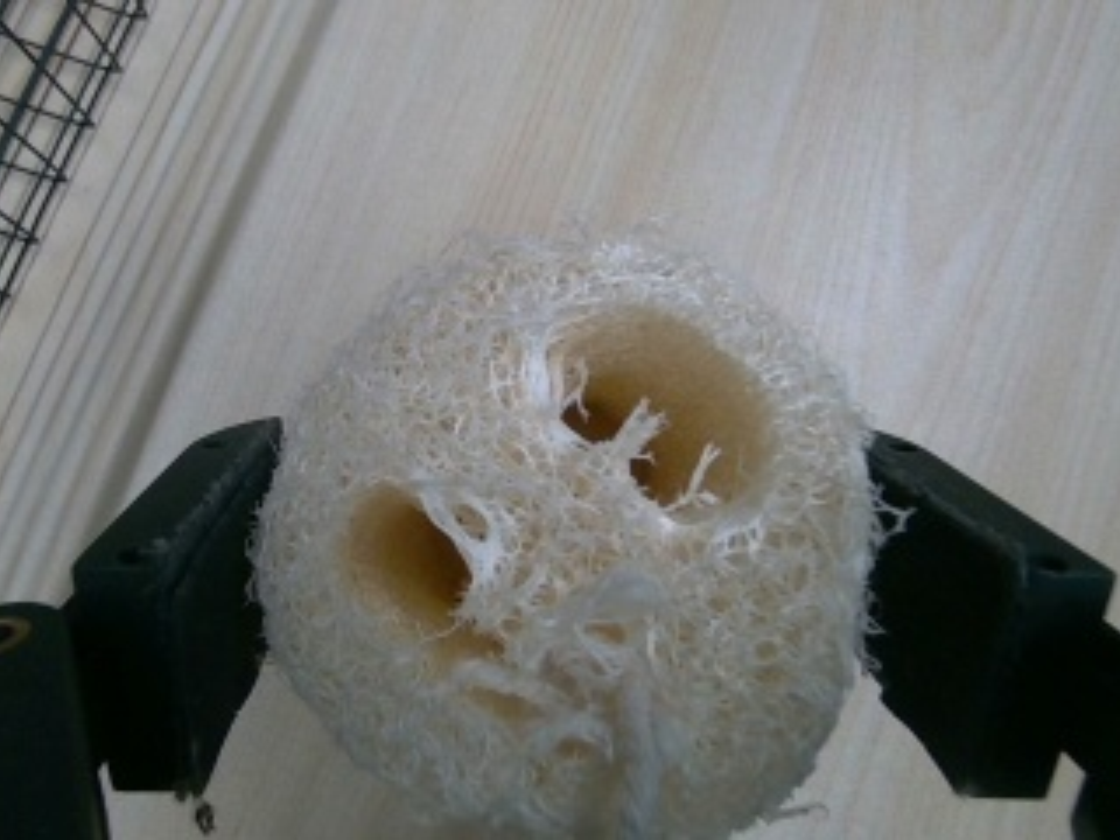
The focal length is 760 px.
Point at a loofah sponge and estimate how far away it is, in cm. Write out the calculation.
Pixel: (565, 551)
Opposite edges: (260, 537), (873, 537)
Apparent size = 873 − 260 = 613 px
True size ≈ 5.9 cm
Depth = focal length × true size ÷ apparent size = 760 × 5.9 ÷ 613 = 7.3 cm
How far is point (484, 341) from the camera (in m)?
0.073
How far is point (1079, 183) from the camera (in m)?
0.162
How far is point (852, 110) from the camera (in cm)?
16.4
